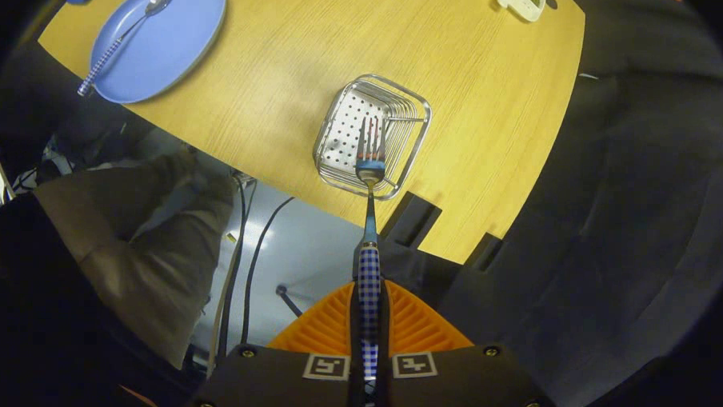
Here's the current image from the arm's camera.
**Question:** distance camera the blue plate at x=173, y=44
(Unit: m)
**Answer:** 0.196 m

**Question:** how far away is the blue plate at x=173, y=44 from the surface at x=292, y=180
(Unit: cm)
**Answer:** 26.1 cm

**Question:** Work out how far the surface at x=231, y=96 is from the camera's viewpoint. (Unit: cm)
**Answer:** 25.2 cm

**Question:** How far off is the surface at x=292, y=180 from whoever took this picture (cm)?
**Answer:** 30.8 cm

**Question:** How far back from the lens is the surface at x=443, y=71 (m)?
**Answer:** 0.289 m

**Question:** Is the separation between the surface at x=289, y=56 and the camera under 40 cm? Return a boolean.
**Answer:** True

